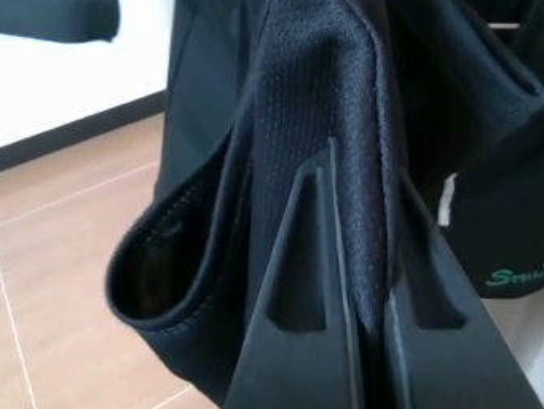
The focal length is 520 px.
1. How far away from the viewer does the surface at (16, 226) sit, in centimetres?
151.0 centimetres.
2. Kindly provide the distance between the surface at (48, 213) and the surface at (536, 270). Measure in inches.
53.0 inches.
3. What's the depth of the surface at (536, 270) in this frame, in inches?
23.1 inches.
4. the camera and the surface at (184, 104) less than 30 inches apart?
Yes.
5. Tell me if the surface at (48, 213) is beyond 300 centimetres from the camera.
No.
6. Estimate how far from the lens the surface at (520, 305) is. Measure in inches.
27.8 inches.
